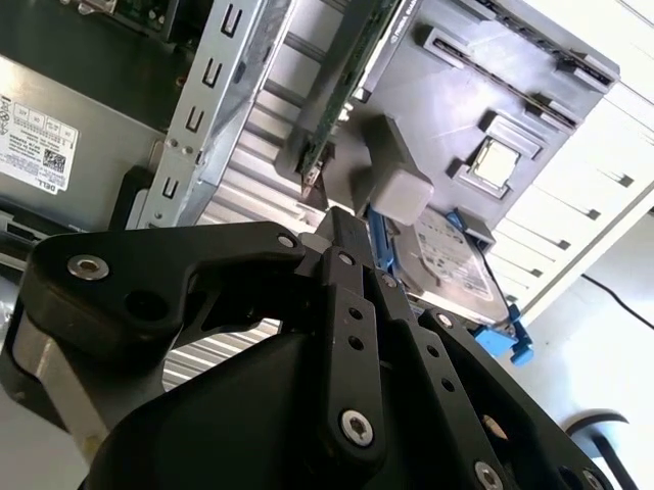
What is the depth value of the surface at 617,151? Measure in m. 0.358 metres
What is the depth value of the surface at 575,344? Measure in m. 1.578 metres
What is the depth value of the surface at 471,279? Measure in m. 0.301 metres
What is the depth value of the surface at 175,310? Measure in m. 0.071 metres
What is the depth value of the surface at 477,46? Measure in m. 0.308 metres
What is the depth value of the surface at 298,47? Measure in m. 0.318 metres
